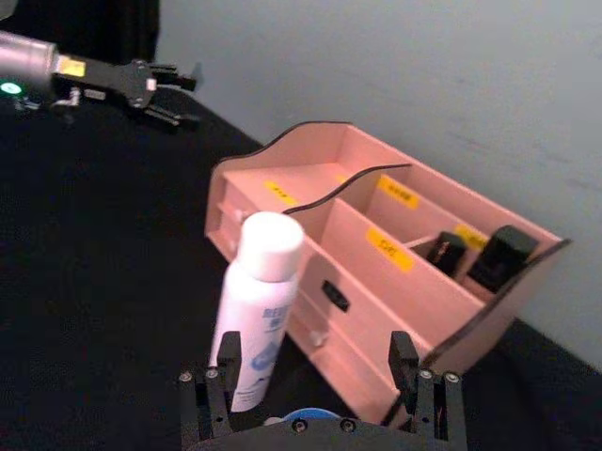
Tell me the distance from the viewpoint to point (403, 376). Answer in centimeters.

14.4cm from the camera.

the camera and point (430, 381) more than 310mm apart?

No.

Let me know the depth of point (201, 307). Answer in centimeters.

33.5cm.

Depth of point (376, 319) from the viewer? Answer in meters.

0.259m or so.

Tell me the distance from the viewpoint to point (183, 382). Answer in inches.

The camera is 5.3in from point (183, 382).

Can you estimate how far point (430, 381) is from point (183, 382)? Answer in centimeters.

It's about 9.1cm.

